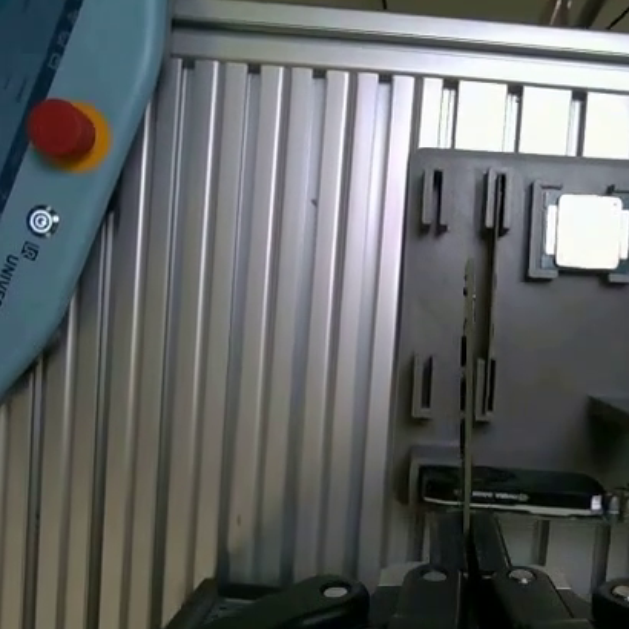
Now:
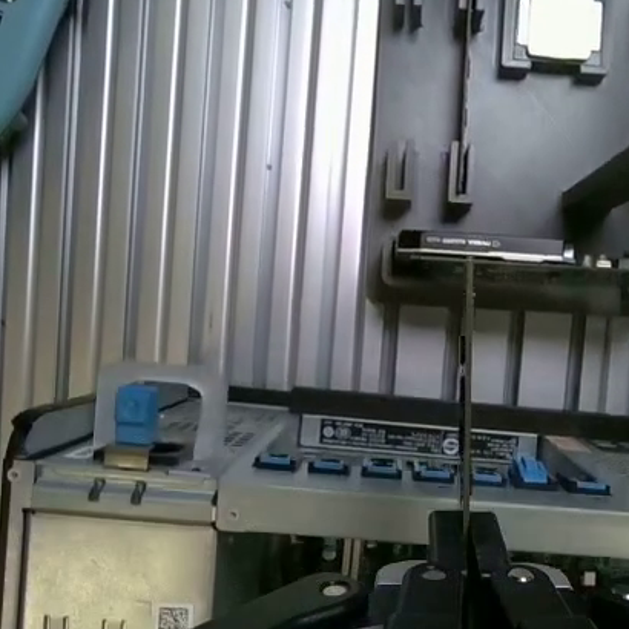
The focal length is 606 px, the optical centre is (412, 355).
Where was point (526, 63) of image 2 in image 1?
[553, 272]
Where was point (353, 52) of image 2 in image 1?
[379, 254]
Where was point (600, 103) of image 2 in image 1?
[627, 308]
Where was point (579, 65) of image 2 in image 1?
[607, 273]
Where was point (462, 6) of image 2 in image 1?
[489, 224]
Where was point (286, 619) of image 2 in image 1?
on the gripper
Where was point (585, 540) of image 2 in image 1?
out of view
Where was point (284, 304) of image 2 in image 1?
[310, 503]
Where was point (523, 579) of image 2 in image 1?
on the gripper
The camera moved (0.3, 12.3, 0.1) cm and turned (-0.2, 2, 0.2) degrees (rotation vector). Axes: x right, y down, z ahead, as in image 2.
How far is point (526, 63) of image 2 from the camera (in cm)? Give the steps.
In image 1: (553, 272)
Lens distortion: small
Corrected for the turn = (553, 272) rotated by (0.2, -2, -0.2) degrees = (531, 270)
Parallax in y = 270 - 63 = 207 px
Pixels from centre = 270 - 355 = -85 px
Depth = (focal length × move down - pixels from centre × move ahead) / parallax = (606 × 12.3 - (-85) × 0.1) / 207 = (7453.8 - (-8.5)) / 207 = 7462.3 / 207 = 36.0 cm
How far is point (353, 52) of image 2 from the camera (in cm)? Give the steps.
In image 1: (379, 254)
Lens distortion: small
Corrected for the turn = (379, 254) rotated by (0.2, -2, -0.2) degrees = (357, 252)
Parallax in y = 252 - 52 = 200 px
Pixels from centre = 252 - 355 = -103 px
Depth = (focal length × move down - pixels from centre × move ahead) / parallax = (606 × 12.3 - (-103) × 0.1) / 200 = (7453.8 - (-10.3)) / 200 = 7464.1 / 200 = 37.3 cm
